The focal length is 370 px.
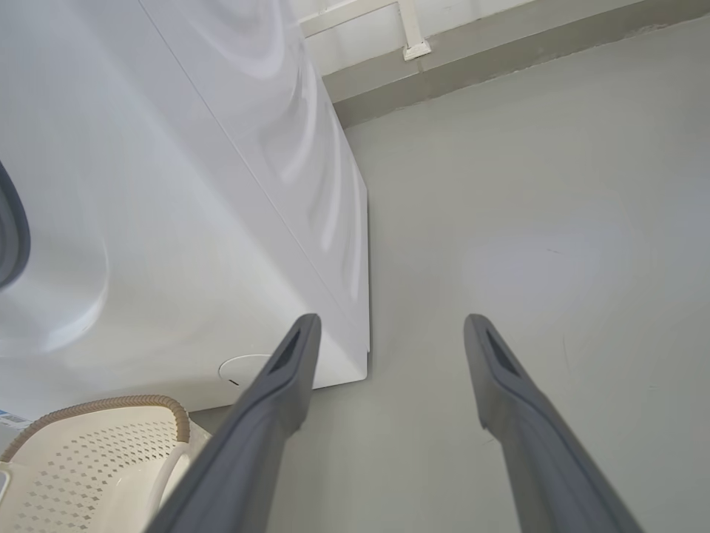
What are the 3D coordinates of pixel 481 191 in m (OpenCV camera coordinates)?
(0.215, -0.127, 0.597)

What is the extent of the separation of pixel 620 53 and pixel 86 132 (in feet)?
3.05

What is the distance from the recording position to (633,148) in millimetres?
527

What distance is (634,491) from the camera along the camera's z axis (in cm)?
29.2

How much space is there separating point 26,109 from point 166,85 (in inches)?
2.97

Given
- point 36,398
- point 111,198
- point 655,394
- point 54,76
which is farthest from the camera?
point 36,398

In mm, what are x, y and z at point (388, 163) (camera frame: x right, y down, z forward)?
(73, -215, 753)

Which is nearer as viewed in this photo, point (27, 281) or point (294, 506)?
point (27, 281)

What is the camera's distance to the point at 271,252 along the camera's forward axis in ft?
0.96

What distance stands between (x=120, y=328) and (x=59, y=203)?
136 mm

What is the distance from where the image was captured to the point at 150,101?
0.20 metres

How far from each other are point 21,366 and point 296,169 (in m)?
0.39

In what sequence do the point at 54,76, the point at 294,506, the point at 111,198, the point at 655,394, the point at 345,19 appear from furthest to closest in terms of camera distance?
the point at 345,19 → the point at 294,506 → the point at 655,394 → the point at 111,198 → the point at 54,76

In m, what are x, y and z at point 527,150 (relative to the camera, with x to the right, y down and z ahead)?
(0.308, -0.206, 0.617)

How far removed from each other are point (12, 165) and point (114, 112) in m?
0.11

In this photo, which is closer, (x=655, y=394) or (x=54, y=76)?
(x=54, y=76)

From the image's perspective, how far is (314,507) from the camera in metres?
0.40

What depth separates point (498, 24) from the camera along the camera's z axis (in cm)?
83.1

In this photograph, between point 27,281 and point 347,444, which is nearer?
point 27,281

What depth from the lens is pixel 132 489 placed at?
1.674ft

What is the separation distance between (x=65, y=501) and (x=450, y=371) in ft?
1.74

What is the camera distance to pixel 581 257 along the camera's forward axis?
450mm

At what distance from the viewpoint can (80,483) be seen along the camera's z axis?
495mm
